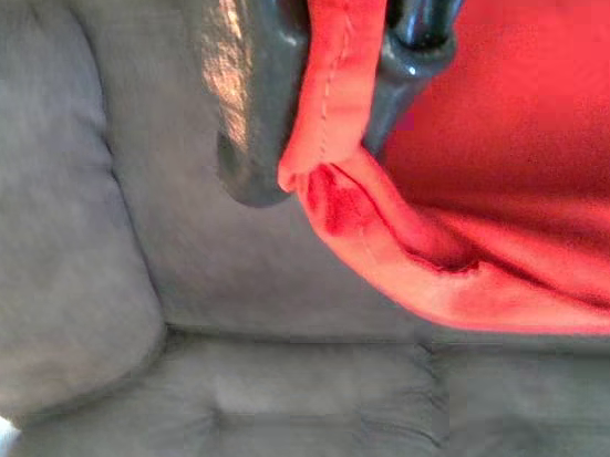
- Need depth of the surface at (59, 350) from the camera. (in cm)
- 50.7 cm
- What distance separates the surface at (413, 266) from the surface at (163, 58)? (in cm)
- 36.2 cm
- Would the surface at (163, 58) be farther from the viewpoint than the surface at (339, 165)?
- yes
